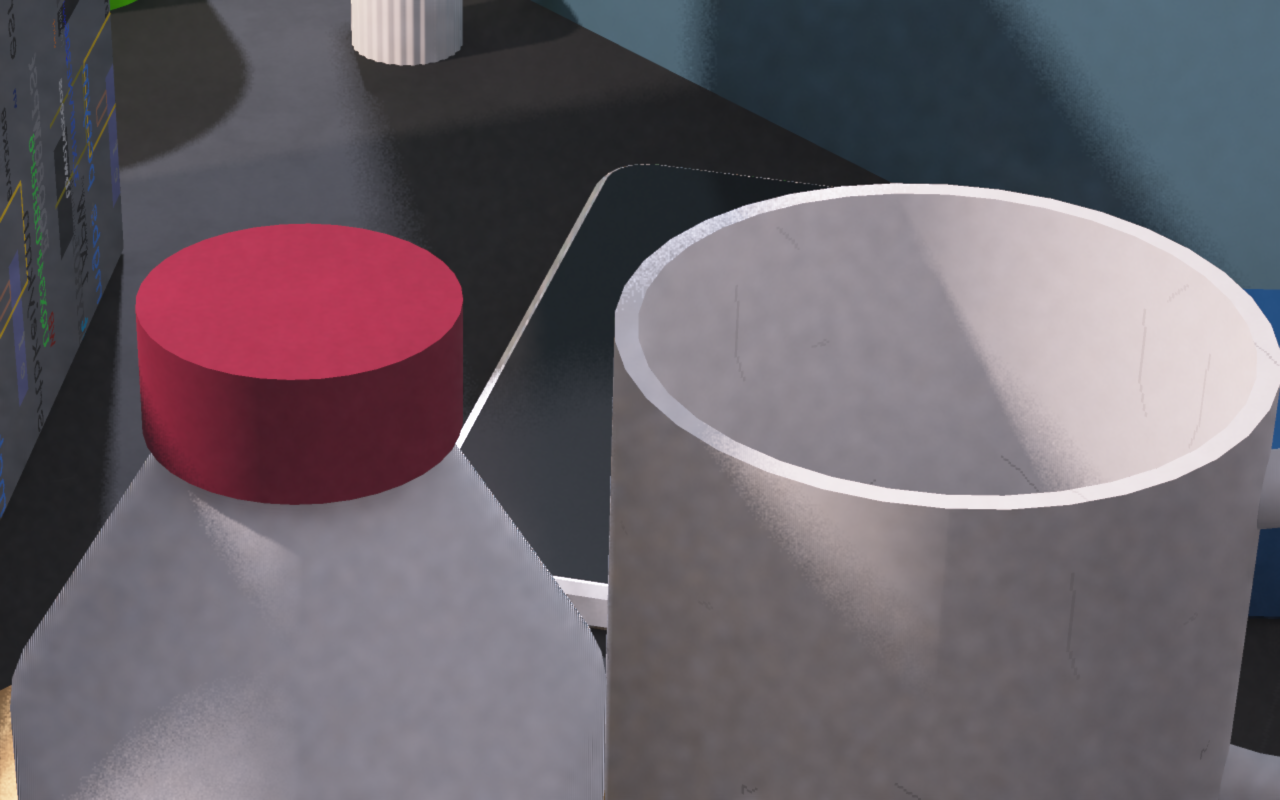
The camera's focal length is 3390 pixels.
Kindly provide the distance between the surface at [490, 479] and the surface at [916, 787]. I need it in centimeters. Roughly is fine. Number only.
Answer:
14
which is deeper the surface at [754, 675] or the surface at [490, 479]
Answer:
surface at [490, 479]
between the surface at [957, 37] and the surface at [916, 787] which is further from camera
Answer:
surface at [957, 37]
How far from the camera would you say the surface at [508, 505] is? I need it in centimeters. Roughly is fine. Number only.
Answer:
53
How far does the surface at [508, 505] sit from the surface at [1175, 128]? I need it in centimeters. Roughly is fine. Number only.
Answer:
14
Judge whether the surface at [1175, 128] lies more than 40cm away from the camera. Return a boolean.
Answer:
true
What distance separates the surface at [132, 605] from the camera? I need it in centimeters. Roughly is fine. Number only.
Answer:
31
